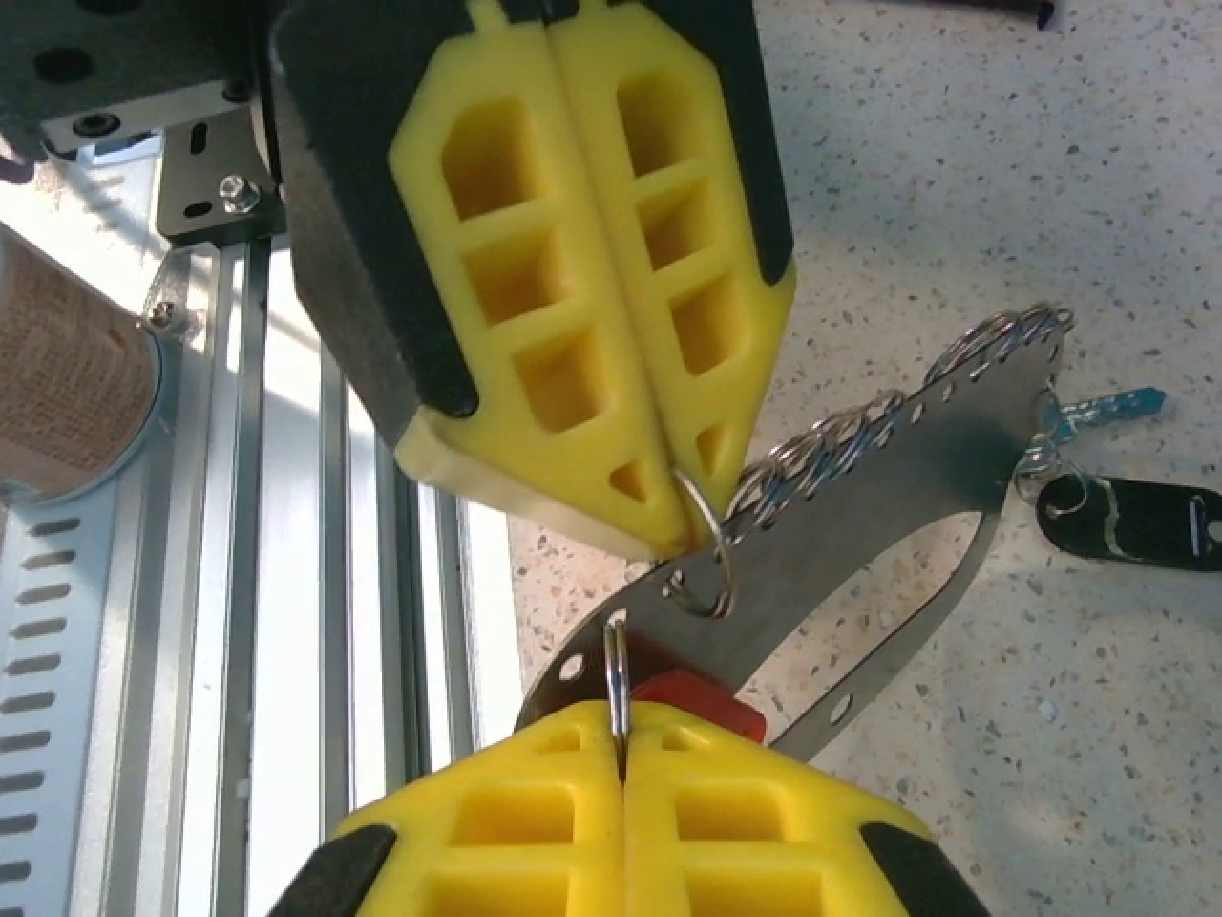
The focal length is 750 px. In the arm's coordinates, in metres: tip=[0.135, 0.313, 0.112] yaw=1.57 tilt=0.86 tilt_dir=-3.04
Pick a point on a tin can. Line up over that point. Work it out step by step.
Tin can: pixel (79, 362)
Spot straight below the gripper: (676, 761)
Gap right in the image ≈ -0.166 m
Gap up in the image ≈ 0.108 m
Image right, in the arm's axes = (cos(yaw), sin(yaw)) = (cos(1.57), sin(1.57)) = (0.001, 1.000)
Image up, in the arm's axes = (-sin(yaw), cos(yaw)) = (-1.000, 0.001)
Move = gap right × image right + gap up × image up = -0.166 × (0.001, 1.000) + 0.108 × (-1.000, 0.001) = (-0.108, -0.166) m
Goal = tip + move = (0.135, 0.313) + (-0.108, -0.166) = (0.027, 0.147) m
Length of the move = √((-0.108)² + (-0.166)²) = 0.198 m
Lined up to begin with (within 0.02 m)? 0.198 ≥ 0.02, so no
